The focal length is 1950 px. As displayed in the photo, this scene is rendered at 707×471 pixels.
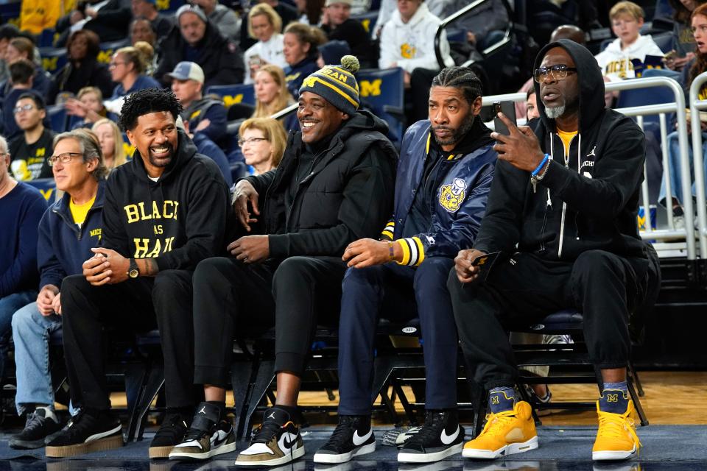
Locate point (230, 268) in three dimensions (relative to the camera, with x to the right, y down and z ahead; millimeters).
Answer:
(-471, 125, 7449)

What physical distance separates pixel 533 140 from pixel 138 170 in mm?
2428

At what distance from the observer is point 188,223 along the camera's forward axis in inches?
313

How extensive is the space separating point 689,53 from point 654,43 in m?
1.34

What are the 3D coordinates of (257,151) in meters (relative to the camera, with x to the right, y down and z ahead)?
(-0.50, -0.43, 10.10)

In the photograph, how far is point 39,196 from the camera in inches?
391

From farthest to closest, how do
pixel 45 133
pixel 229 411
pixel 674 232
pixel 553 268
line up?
pixel 45 133 → pixel 674 232 → pixel 229 411 → pixel 553 268

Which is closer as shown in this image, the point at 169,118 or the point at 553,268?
the point at 553,268

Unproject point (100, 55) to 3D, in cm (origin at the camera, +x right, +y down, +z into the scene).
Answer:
(-260, -185, 2006)

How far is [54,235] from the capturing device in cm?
920

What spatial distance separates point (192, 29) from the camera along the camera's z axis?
17.3 m

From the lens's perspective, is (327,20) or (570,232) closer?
(570,232)

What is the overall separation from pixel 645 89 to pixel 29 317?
452 centimetres

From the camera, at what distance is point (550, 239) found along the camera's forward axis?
6.84m

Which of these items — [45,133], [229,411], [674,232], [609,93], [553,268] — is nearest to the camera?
[553,268]

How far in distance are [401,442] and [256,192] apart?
174 centimetres

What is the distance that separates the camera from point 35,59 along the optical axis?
789 inches

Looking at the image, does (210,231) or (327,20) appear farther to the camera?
(327,20)

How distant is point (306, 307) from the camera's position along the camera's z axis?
700 cm

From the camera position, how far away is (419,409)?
8484mm

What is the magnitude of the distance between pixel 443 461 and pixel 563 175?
1.04 meters

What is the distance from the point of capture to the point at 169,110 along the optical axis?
830cm

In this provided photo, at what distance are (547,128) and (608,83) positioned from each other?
275 centimetres
